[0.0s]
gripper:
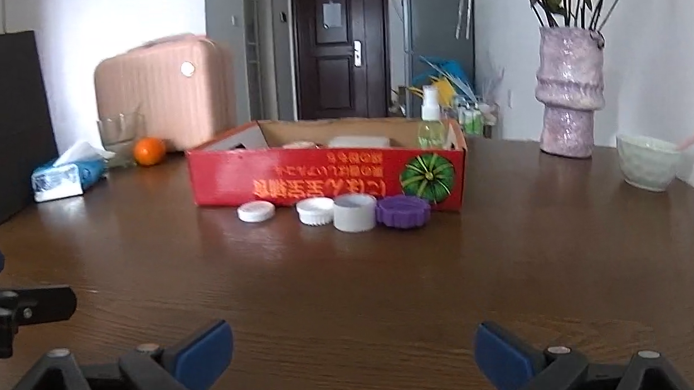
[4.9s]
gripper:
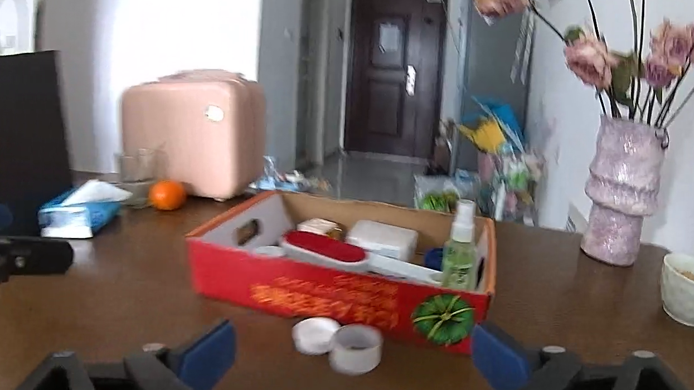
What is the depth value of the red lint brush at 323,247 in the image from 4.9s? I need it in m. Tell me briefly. 0.530 m, roughly.
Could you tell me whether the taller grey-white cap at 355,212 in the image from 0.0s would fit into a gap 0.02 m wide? no
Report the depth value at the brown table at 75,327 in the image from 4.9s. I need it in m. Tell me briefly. Roughly 0.361 m from the viewpoint.
